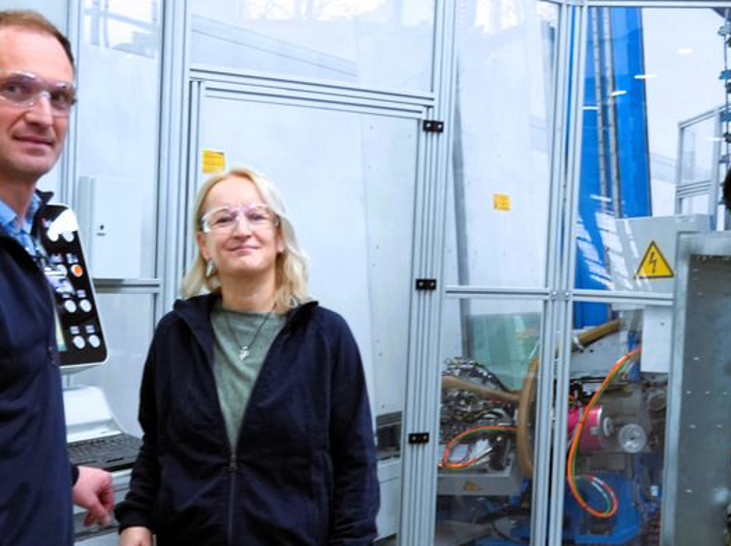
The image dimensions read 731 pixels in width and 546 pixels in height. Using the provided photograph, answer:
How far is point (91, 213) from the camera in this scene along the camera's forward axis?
3061 millimetres

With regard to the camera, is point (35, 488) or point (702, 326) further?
point (702, 326)

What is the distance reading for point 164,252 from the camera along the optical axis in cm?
329

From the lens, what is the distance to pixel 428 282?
3683 mm

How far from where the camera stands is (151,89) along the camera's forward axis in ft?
10.8

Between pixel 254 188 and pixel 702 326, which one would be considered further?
pixel 702 326

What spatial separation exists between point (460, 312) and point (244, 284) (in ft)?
6.65

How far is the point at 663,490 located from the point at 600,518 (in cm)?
69

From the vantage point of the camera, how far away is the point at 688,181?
4.10m

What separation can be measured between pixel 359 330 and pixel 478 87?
3.36 feet

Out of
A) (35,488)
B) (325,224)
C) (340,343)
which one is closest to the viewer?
(35,488)

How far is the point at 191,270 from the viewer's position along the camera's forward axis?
211 centimetres

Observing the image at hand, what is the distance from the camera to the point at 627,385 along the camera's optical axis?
4071mm

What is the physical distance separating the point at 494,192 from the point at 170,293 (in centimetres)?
135

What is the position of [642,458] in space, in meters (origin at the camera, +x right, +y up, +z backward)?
(1.09, -0.73, -4.06)

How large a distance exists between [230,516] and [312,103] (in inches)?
75.5

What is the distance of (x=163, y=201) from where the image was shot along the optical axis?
3281 millimetres

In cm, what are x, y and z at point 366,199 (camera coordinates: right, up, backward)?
(1, 25, -370)

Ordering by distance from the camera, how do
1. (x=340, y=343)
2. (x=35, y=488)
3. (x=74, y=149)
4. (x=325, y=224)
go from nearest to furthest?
1. (x=35, y=488)
2. (x=340, y=343)
3. (x=74, y=149)
4. (x=325, y=224)

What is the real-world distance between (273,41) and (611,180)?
1481mm

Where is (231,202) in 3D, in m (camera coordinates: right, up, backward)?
(-0.24, 0.13, -1.97)

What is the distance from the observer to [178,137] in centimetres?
328

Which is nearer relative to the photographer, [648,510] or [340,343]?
[340,343]
